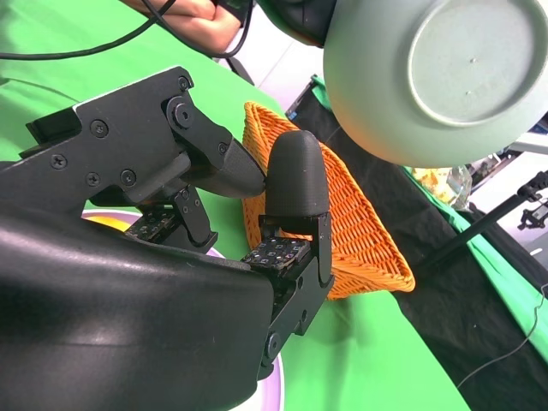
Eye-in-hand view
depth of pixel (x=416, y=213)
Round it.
Around 87cm

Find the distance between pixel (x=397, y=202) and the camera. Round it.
Around 92cm

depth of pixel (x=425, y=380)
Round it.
Around 40cm

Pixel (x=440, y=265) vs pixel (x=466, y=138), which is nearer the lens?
Pixel (x=466, y=138)

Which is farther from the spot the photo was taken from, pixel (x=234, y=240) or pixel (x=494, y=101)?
Pixel (x=234, y=240)

